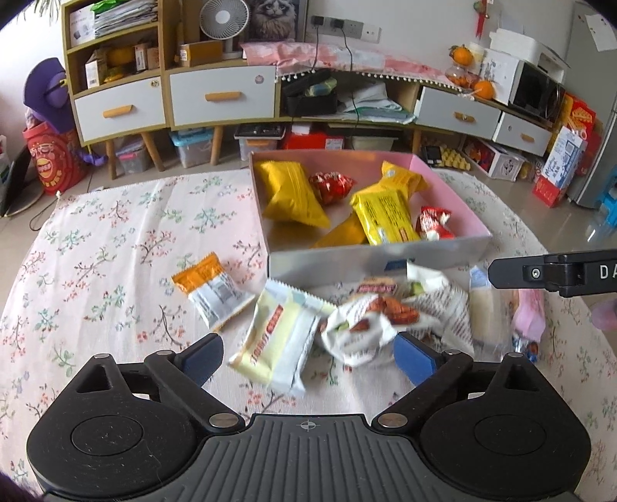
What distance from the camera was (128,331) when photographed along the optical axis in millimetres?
220

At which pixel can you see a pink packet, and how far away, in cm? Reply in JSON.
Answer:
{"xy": [530, 315], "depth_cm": 22.8}

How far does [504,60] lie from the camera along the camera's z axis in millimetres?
869

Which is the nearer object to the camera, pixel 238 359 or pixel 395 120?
pixel 238 359

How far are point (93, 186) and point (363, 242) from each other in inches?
46.49

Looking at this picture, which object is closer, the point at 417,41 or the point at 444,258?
the point at 444,258

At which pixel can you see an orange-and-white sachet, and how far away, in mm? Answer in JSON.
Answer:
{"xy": [212, 285], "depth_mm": 248}

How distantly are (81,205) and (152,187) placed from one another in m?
0.13

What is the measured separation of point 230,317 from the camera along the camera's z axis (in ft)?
0.78

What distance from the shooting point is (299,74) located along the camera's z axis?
2.759ft

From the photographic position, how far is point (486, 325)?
224 millimetres

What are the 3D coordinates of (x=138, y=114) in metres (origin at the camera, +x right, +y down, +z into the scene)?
(-0.617, -0.546, 0.797)

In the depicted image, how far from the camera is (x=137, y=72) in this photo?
764 mm

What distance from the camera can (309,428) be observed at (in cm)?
5.8

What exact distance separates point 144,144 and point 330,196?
0.97m

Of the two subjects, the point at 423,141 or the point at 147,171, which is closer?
the point at 147,171

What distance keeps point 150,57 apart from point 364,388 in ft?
3.98

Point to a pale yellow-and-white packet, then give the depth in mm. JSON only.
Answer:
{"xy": [278, 340], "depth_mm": 214}

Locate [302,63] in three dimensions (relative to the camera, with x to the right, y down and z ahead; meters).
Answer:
(-0.023, -0.693, 0.808)

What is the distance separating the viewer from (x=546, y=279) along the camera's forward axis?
0.12 meters
